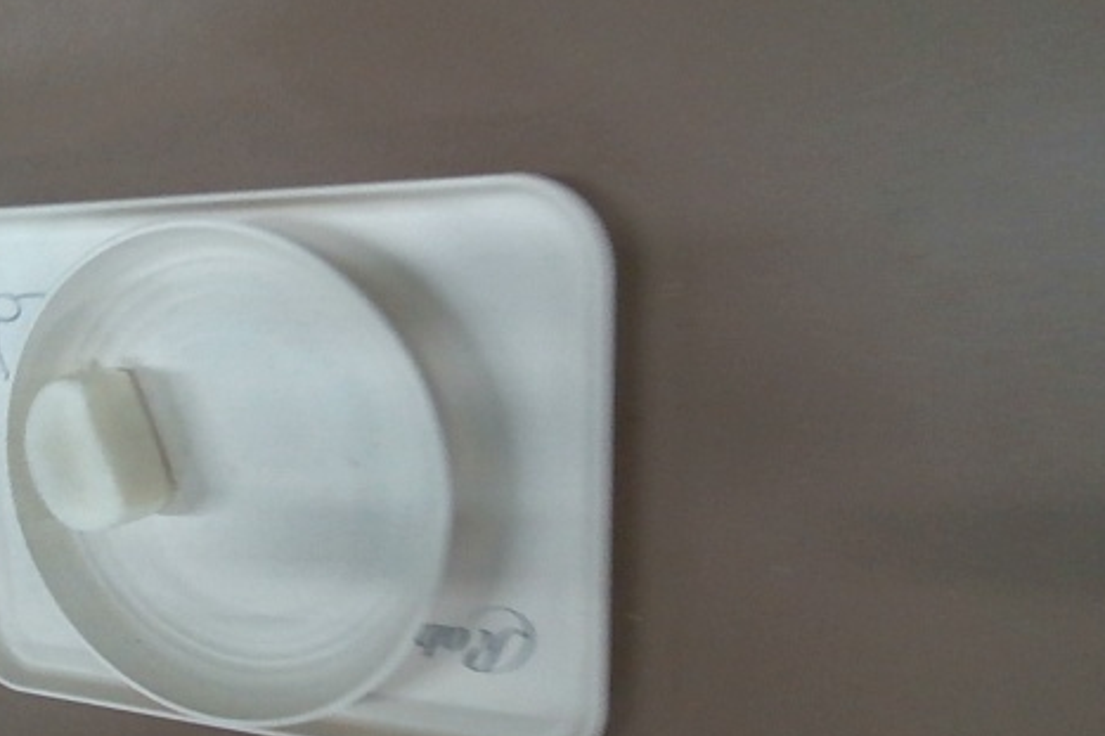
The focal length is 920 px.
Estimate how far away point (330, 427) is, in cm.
35.4
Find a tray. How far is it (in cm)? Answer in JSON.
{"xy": [554, 469], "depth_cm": 32.6}
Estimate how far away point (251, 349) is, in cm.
36.0
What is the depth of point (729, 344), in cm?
30.0
